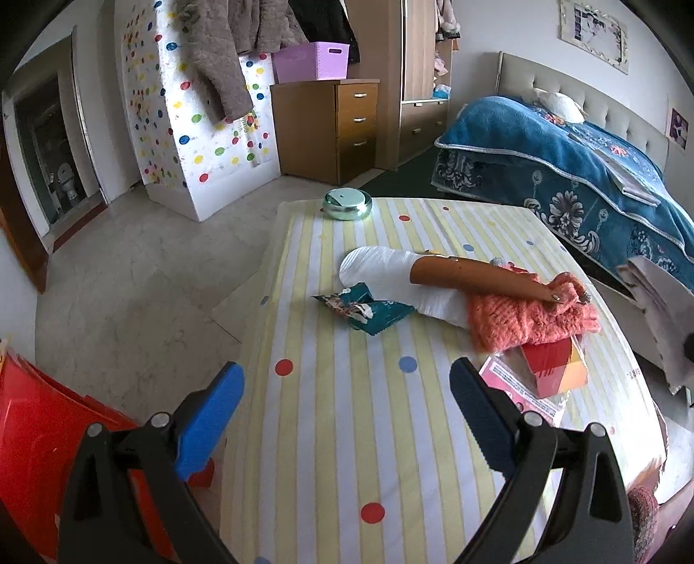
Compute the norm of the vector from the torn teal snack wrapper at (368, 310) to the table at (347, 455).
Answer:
I'd say 4.3 inches.
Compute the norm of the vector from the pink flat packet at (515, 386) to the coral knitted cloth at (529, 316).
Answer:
I'd say 2.7 inches.
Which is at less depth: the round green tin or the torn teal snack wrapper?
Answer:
Looks like the torn teal snack wrapper.
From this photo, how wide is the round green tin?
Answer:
Roughly 2.7 inches.
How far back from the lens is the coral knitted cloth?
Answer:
Roughly 8.2 inches.
